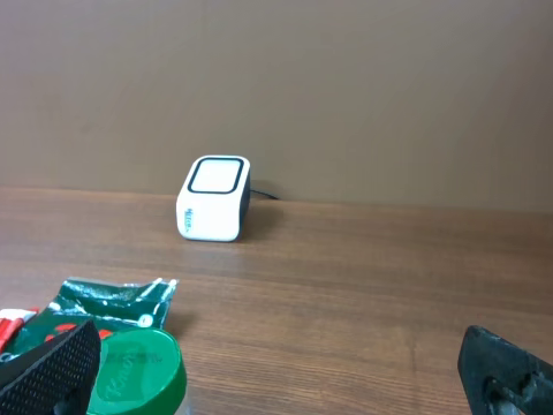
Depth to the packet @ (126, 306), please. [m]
0.36 m
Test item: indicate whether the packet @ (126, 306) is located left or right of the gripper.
left
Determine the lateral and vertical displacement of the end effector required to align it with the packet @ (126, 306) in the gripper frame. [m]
left: 0.15 m, down: 0.17 m
